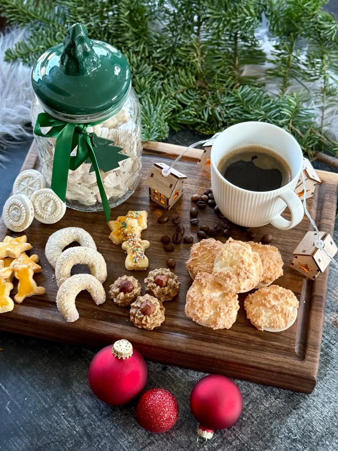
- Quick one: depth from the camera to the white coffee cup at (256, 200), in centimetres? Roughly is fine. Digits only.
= 76
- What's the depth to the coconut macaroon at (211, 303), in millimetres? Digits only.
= 740
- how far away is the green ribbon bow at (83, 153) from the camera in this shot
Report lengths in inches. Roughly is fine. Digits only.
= 30
